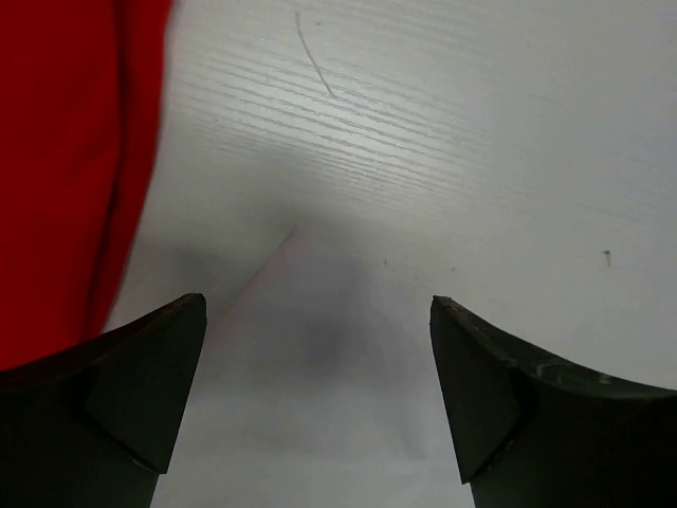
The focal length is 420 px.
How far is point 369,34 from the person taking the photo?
0.612ft

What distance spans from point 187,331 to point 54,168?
3.93 inches

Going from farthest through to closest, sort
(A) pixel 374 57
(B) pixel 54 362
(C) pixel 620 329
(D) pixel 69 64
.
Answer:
(C) pixel 620 329
(A) pixel 374 57
(D) pixel 69 64
(B) pixel 54 362

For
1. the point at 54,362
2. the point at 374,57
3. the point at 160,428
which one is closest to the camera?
the point at 54,362

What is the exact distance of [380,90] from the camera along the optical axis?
0.633 feet

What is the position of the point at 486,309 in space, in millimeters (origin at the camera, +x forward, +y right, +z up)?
(226, 85, -28)

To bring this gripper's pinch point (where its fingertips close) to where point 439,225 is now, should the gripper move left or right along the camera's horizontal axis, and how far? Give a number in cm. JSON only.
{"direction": "right", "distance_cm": 6.1}

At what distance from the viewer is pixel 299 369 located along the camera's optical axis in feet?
0.734

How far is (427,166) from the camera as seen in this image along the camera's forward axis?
0.669 feet

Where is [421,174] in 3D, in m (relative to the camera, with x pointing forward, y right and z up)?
(0.204, 0.045, 0.041)

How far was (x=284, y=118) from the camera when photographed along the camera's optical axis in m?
0.192

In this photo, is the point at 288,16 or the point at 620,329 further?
the point at 620,329

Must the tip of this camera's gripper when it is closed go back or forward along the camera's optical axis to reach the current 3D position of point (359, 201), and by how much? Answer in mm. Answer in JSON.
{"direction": "forward", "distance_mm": 55}

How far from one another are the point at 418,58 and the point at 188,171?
119 millimetres

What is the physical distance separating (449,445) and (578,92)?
0.669ft

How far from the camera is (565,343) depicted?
0.236 meters

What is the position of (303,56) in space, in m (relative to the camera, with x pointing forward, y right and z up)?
(0.186, -0.012, 0.091)

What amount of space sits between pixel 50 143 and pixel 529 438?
0.642 ft

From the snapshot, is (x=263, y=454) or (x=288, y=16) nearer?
(x=288, y=16)

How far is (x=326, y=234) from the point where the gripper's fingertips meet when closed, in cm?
6.5

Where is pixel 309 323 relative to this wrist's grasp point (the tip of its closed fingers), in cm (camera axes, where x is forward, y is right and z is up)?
(6.8, -0.6, -1.7)

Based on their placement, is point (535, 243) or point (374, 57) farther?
point (535, 243)

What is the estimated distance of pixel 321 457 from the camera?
23.9 cm

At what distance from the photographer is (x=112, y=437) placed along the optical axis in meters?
0.088

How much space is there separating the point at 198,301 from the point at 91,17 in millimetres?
121

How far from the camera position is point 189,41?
0.180 metres

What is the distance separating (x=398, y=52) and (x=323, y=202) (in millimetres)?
77
